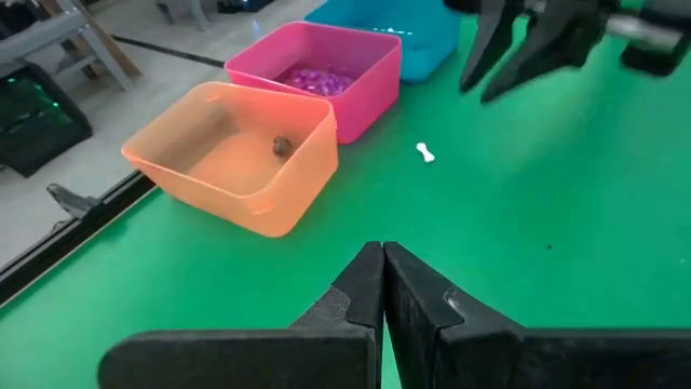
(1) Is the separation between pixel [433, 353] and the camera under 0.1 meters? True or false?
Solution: True
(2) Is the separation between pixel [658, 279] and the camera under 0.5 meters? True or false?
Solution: True
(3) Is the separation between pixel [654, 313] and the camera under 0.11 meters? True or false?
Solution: False
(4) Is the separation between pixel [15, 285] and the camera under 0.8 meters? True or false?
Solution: True
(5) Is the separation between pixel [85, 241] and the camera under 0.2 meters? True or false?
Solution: False
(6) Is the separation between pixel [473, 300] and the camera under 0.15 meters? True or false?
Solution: True
